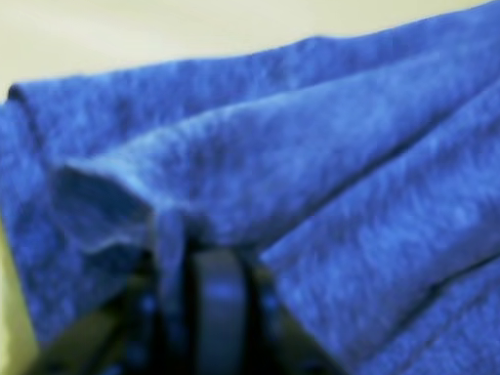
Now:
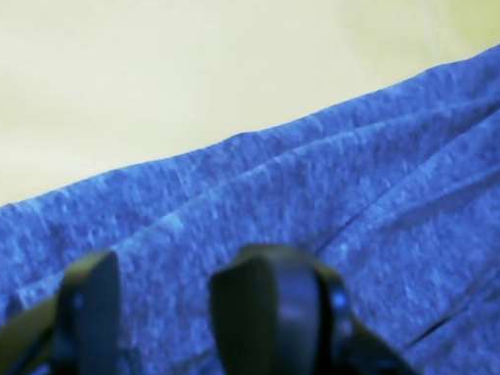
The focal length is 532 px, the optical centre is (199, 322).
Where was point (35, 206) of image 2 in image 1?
[105, 78]
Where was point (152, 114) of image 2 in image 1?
[222, 0]
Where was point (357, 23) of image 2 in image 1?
out of view
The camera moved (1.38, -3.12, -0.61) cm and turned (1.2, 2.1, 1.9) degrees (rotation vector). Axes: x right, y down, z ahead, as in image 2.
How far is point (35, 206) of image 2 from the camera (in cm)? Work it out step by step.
In image 1: (105, 78)
Lens distortion: small
With the camera's turn undone = (105, 78) rotated by (-1.2, -2.1, -1.9) degrees = (78, 93)
Disparity in y = 93 - 206 = -113 px
Pixels from centre = 93 - 322 = -229 px
Depth = (focal length * move down - pixels from centre * move ahead) / disparity = (532 * (-3.12) - (-229) * (-0.61)) / (-113) = (-1659.84 - 139.69) / (-113) = -1799.53 / (-113) = 15.9 cm
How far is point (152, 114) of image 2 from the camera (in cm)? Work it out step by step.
In image 1: (222, 0)
Lens distortion: small
With the camera's turn undone = (222, 0) rotated by (-1.2, -2.1, -1.9) degrees = (192, 15)
Disparity in y = 15 - 114 = -99 px
Pixels from centre = 15 - 322 = -307 px
Depth = (focal length * move down - pixels from centre * move ahead) / disparity = (532 * (-3.12) - (-307) * (-0.61)) / (-99) = (-1659.84 - 187.27) / (-99) = -1847.11 / (-99) = 18.7 cm
